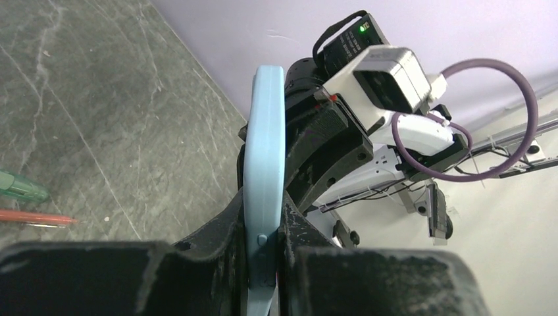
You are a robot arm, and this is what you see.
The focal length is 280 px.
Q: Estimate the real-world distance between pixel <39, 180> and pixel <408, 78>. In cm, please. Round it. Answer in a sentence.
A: Taking depth into account, pixel <39, 180> and pixel <408, 78> are 42 cm apart.
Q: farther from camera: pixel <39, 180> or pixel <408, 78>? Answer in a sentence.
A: Of pixel <39, 180> and pixel <408, 78>, the more remote from the camera is pixel <39, 180>.
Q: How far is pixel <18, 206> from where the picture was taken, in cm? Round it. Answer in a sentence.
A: Pixel <18, 206> lies at roughly 32 cm from the camera.
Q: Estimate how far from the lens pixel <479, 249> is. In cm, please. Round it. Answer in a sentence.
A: The distance between the lens and pixel <479, 249> is 127 cm.
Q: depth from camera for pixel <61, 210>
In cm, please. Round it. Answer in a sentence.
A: Pixel <61, 210> lies at roughly 36 cm from the camera.
